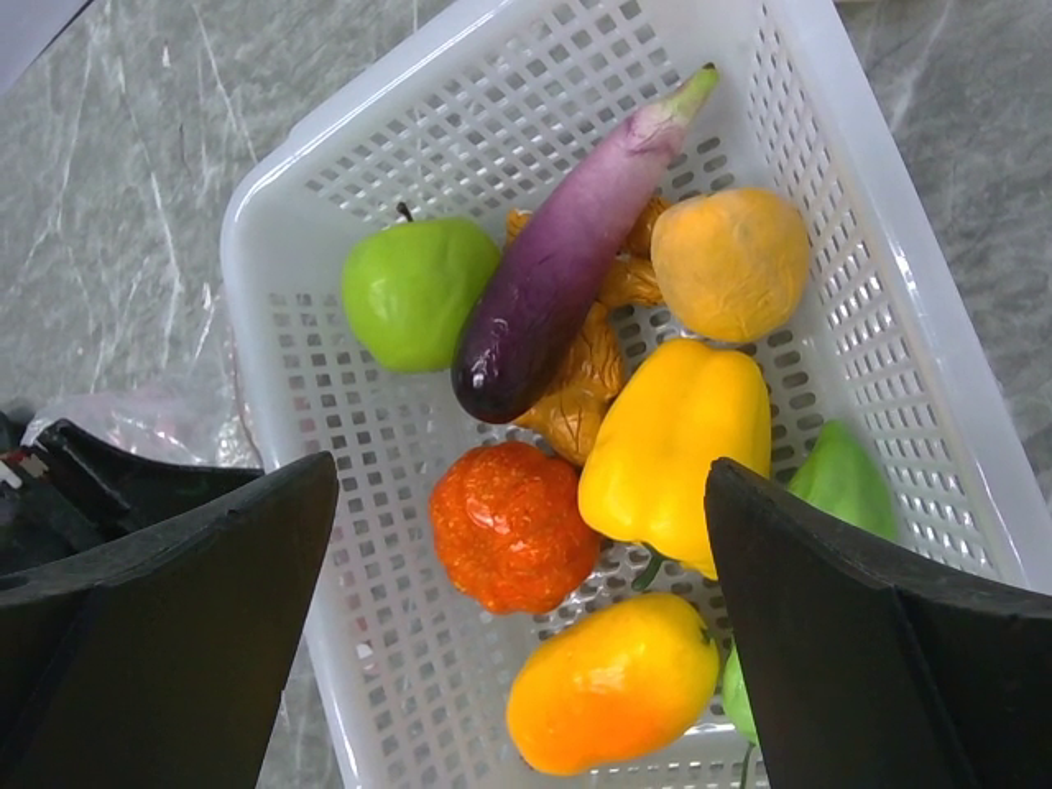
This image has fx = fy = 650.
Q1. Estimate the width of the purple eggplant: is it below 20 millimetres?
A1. Nope

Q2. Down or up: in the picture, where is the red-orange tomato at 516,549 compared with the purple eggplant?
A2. down

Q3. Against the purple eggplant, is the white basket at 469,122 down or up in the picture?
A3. up

